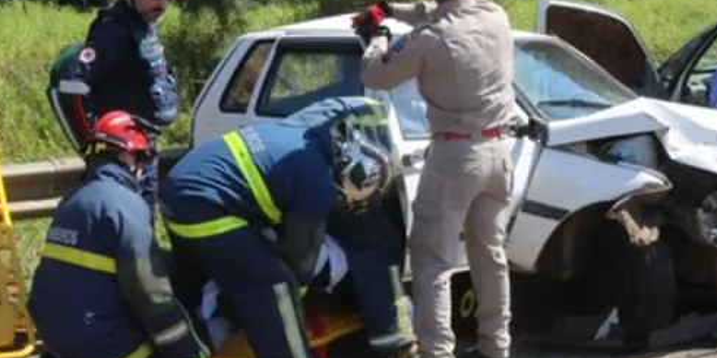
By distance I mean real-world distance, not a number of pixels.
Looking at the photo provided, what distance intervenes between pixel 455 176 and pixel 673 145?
1233 mm

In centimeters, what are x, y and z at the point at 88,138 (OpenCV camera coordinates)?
(-121, -18, 559)

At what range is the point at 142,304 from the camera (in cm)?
523

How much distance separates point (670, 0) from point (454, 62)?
20387 millimetres

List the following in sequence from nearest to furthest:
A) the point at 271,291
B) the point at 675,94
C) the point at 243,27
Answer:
1. the point at 271,291
2. the point at 675,94
3. the point at 243,27

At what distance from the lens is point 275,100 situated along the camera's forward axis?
675 centimetres

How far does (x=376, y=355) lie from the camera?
6049 mm

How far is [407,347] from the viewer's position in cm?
586

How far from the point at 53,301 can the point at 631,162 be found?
278 centimetres

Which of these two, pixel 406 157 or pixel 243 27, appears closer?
pixel 406 157

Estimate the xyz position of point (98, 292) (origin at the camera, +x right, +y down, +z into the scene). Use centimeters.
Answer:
(-110, 48, 524)

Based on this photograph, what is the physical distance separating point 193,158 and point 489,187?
4.42 feet

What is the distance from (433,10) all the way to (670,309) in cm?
199

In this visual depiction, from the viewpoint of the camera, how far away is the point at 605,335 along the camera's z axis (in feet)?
20.3

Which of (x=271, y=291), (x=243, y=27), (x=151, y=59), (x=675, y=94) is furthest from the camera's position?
(x=243, y=27)

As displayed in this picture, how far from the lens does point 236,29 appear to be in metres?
12.9

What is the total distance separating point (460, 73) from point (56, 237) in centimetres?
190

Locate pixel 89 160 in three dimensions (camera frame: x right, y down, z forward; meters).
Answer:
(-1.18, -0.08, 5.49)

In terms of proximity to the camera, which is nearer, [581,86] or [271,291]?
[271,291]

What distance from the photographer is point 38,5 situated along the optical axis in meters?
21.3

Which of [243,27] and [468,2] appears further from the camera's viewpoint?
[243,27]

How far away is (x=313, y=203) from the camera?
5.33 metres

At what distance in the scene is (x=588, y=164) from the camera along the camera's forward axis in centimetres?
595
